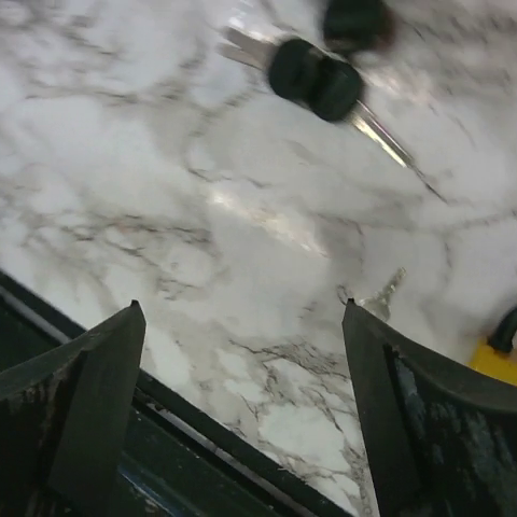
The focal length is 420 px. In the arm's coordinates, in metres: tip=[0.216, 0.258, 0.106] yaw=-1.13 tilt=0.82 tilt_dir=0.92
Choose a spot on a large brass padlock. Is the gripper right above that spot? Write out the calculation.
Large brass padlock: at (495, 360)
Going straight down, the gripper lands at: (321, 271)
Offset right in the picture ≈ 0.084 m
Offset up in the picture ≈ -0.029 m
Picture right, in the arm's axes = (cos(yaw), sin(yaw)) = (cos(-1.13), sin(-1.13)) = (0.427, -0.904)
Picture up, in the arm's axes = (-sin(yaw), cos(yaw)) = (0.904, 0.427)
Move = offset right × picture right + offset up × picture up = 0.084 × (0.427, -0.904) + (-0.029) × (0.904, 0.427) = (0.010, -0.088) m
Goal = tip + move = (0.216, 0.258) + (0.010, -0.088) = (0.226, 0.170) m
Length of the move = √(0.010² + (-0.088)²) = 0.089 m
Lined up (within 0.02 m)? 0.089 ≥ 0.02, so no
